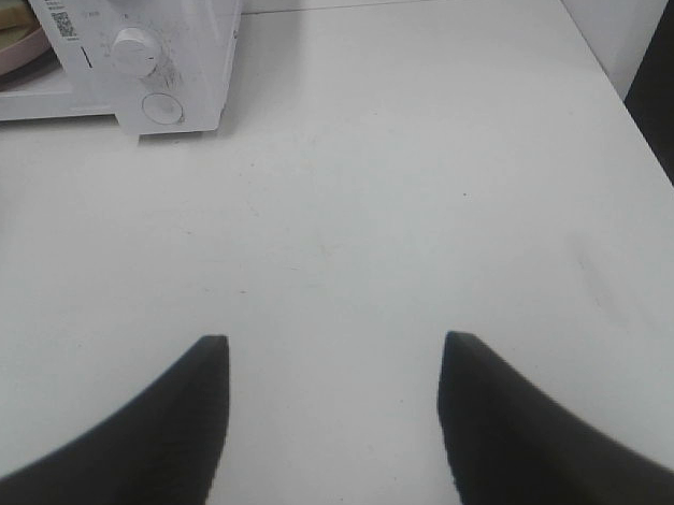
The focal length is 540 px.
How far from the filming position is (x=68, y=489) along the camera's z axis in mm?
64

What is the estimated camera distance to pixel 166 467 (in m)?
0.078

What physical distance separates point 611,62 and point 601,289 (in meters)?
0.291

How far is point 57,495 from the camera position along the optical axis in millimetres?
62

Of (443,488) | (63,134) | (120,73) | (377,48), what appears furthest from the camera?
(377,48)

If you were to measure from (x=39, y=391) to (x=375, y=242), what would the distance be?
27.1 centimetres

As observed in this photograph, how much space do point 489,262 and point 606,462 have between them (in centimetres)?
36.8

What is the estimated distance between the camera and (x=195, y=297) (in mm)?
424

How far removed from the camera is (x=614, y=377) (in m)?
0.368

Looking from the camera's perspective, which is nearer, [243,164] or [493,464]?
[493,464]

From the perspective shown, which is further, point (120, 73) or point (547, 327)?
point (120, 73)

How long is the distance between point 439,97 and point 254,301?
0.987 feet

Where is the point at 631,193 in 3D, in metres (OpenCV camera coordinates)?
(0.253, -0.051, 0.467)

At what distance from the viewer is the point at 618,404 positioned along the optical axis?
357mm

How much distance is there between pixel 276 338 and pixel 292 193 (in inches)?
5.76

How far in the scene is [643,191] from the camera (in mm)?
468

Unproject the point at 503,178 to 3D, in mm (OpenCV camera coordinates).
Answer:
(150, -66, 484)

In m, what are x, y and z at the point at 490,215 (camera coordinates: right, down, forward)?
(0.131, -0.032, 0.458)

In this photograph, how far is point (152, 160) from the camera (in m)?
0.523

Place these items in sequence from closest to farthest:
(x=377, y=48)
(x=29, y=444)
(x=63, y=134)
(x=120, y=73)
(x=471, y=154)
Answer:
(x=29, y=444)
(x=120, y=73)
(x=471, y=154)
(x=63, y=134)
(x=377, y=48)

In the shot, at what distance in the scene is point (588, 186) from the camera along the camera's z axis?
1.555 feet

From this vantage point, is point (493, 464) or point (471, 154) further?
point (471, 154)

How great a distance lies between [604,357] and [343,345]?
18.0cm
